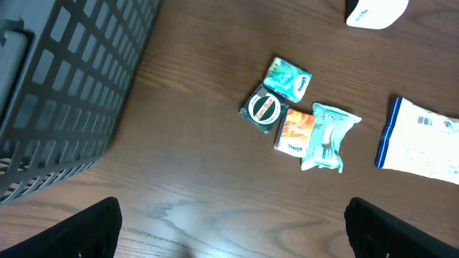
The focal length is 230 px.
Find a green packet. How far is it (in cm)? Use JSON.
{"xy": [263, 110], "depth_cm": 40.2}
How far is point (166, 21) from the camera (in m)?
0.428
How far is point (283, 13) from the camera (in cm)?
44.6
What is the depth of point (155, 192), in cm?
40.3
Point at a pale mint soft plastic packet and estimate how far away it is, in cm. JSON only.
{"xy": [335, 121], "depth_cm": 40.0}
